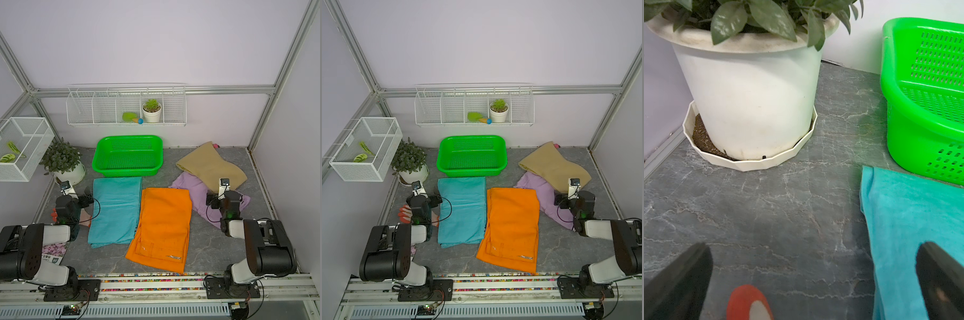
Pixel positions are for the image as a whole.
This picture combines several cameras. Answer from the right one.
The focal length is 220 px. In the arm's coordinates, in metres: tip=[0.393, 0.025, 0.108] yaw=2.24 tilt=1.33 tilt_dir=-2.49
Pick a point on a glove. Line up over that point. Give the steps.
Glove: pixel (750, 304)
Going straight down, the gripper lands at: (798, 310)
Offset right in the picture ≈ -0.034 m
Offset up in the picture ≈ 0.000 m
Picture right, in the arm's axes = (cos(yaw), sin(yaw)) = (cos(2.24), sin(2.24)) = (-0.620, 0.784)
Picture up, in the arm's axes = (-sin(yaw), cos(yaw)) = (-0.784, -0.620)
Move = offset right · picture right + offset up · picture up = -0.034 · (-0.620, 0.784) + 0.000 · (-0.784, -0.620) = (0.021, -0.027) m
New position = tip + move = (0.393, 0.025) + (0.021, -0.027) = (0.414, -0.002) m
Length of the move = √(0.021² + (-0.027)²) = 0.034 m
Lined up before the move (within 0.02 m)? 0.034 ≥ 0.02, so no
